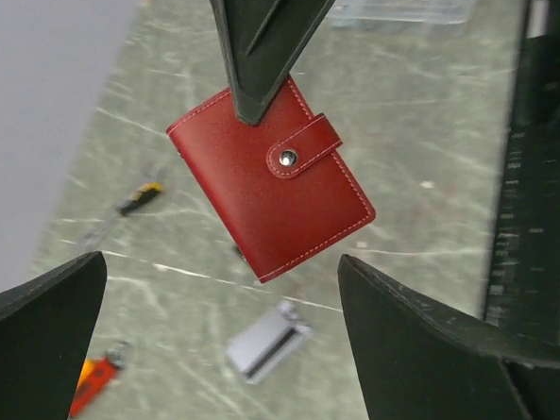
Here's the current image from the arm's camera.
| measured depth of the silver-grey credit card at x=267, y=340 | 20.0 inches. |
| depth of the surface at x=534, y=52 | 20.3 inches. |
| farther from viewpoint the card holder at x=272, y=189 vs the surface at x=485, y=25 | The surface at x=485, y=25. |
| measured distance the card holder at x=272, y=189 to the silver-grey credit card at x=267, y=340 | 13.1 inches. |
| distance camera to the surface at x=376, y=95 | 22.8 inches. |
